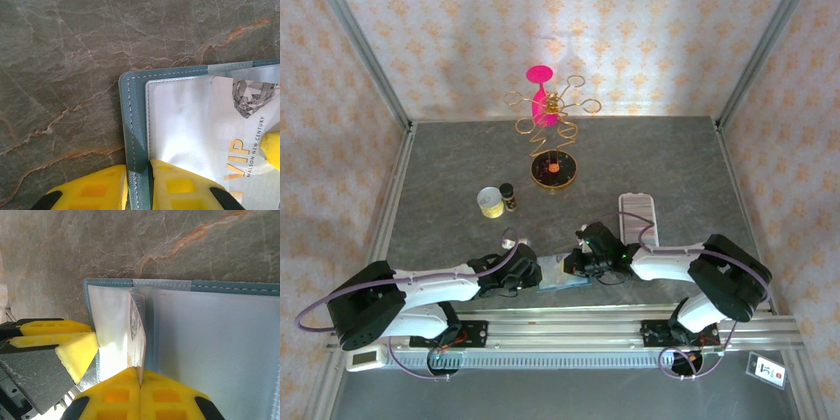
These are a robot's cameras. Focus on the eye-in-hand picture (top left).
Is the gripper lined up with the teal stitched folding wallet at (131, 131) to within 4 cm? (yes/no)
Yes
